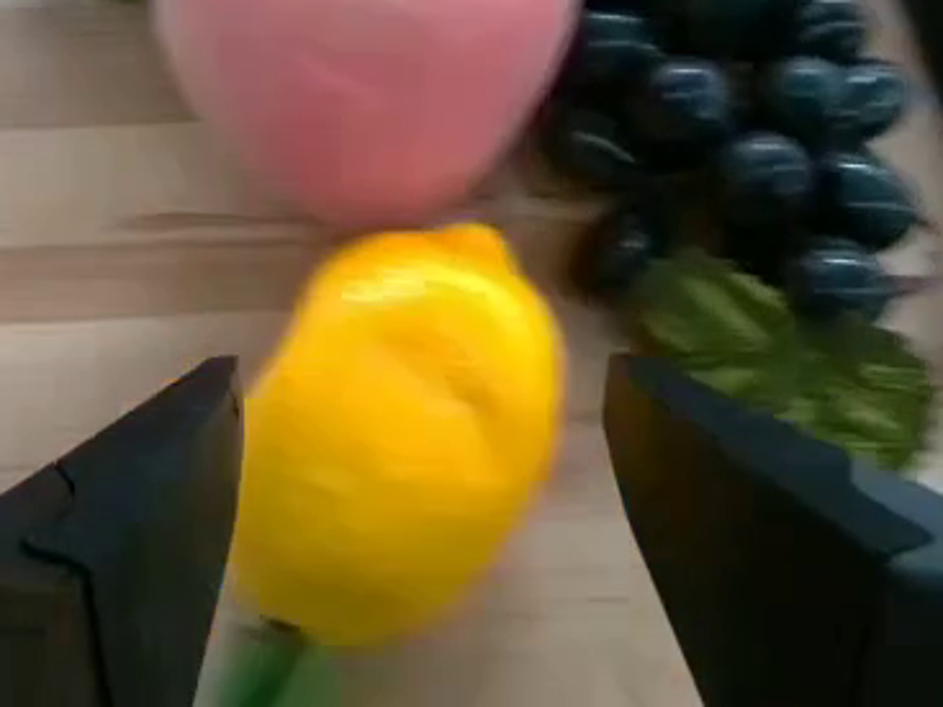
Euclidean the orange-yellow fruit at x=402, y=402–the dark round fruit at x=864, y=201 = 4.1 in
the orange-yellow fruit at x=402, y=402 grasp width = 1.7 in
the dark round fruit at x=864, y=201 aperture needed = 0.7 in
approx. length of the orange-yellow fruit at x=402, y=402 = 2.7 in
